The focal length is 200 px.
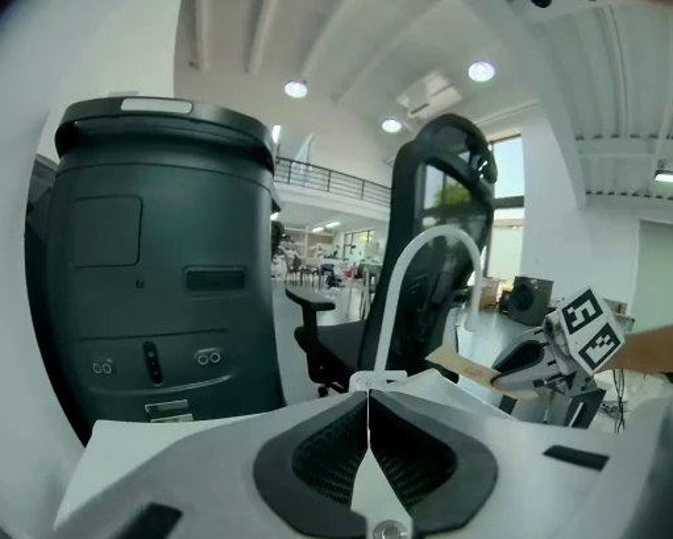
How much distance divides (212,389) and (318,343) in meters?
0.322

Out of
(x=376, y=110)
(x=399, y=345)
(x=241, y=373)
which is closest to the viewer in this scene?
(x=241, y=373)

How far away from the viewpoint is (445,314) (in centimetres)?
47.3

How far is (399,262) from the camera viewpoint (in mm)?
251

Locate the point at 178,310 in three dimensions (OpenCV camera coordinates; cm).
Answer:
(-30.4, 6.9, 32.9)

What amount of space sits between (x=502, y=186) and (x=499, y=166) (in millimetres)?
535

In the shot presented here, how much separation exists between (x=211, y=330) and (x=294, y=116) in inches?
251.17

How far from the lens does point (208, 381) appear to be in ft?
1.179

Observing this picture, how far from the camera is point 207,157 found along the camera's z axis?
0.342 m

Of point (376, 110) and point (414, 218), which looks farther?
point (376, 110)

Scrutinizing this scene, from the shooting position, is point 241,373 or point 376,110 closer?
point 241,373

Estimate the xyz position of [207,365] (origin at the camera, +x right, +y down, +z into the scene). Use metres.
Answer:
(-0.279, 0.194, 0.360)

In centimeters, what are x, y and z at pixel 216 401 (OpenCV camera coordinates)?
(-28.3, 29.0, 36.7)

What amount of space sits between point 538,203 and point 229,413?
5232 millimetres

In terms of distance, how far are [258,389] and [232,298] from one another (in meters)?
0.243

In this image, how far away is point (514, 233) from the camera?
3.467 metres

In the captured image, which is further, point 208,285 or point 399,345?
point 399,345

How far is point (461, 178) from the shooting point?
1.349 feet

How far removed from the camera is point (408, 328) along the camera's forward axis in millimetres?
513

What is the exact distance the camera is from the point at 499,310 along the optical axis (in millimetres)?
3431

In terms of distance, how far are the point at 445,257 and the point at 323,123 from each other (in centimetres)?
637.3

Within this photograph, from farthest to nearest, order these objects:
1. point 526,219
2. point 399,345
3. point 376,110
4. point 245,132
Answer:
point 376,110, point 526,219, point 399,345, point 245,132

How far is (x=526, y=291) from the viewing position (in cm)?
268.0
